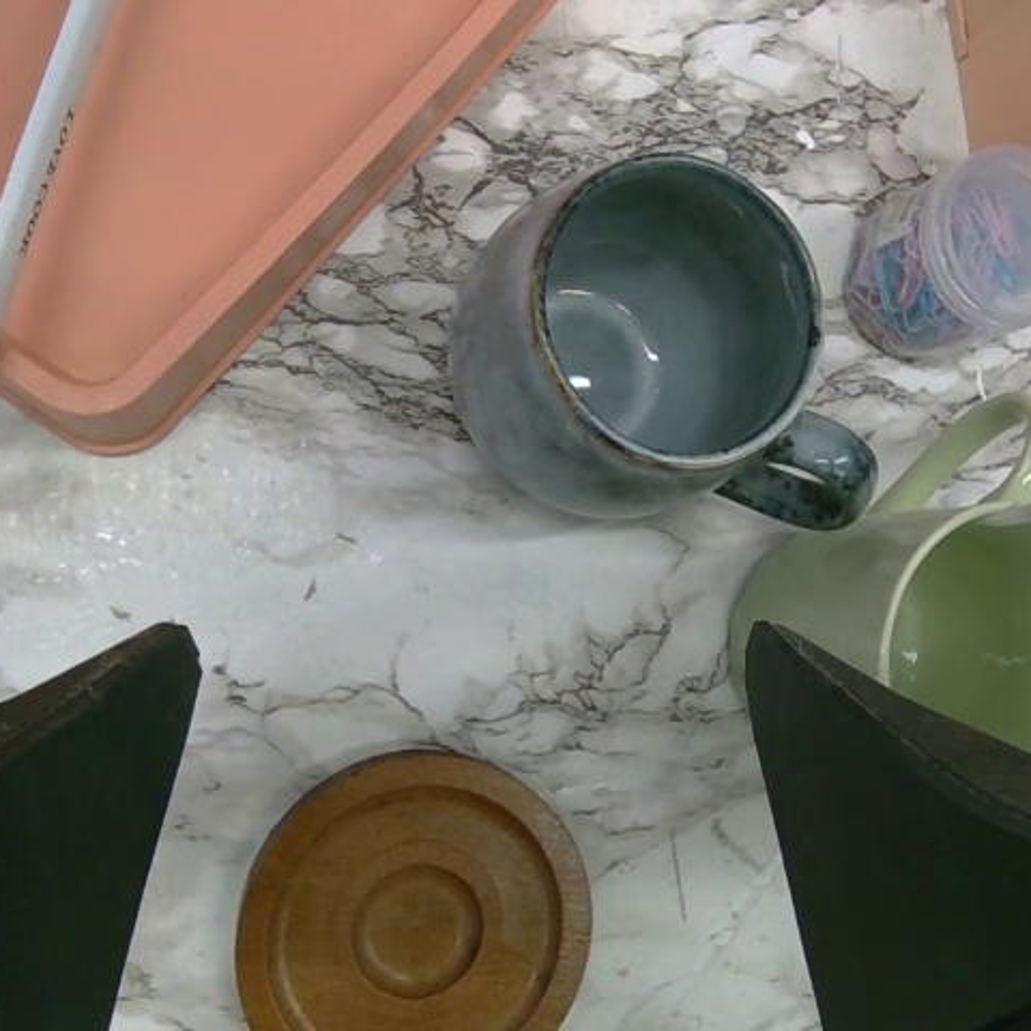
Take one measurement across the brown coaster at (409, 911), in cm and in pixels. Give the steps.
Real size ≈ 10.5 cm
Edge pixels: (245, 890), (587, 890)
Size in the image = 587 - 245 = 342 px
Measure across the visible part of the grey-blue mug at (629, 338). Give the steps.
Real size ≈ 9.9 cm
Edge pixels: (457, 391), (814, 283)
Size in the image = √((814 - 457)² + (391 - 283)²) = 373 px
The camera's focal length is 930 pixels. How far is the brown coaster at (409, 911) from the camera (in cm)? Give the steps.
Depth = focal length × real size / size in the image = 930 × 10.5 / 342 = 28.6 cm
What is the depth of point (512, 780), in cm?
29.2
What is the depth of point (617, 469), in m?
0.230
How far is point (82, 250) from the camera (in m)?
0.259
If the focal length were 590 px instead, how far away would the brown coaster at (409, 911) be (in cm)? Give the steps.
Depth = focal length × real size / size in the image = 590 × 10.5 / 342 = 18.1 cm
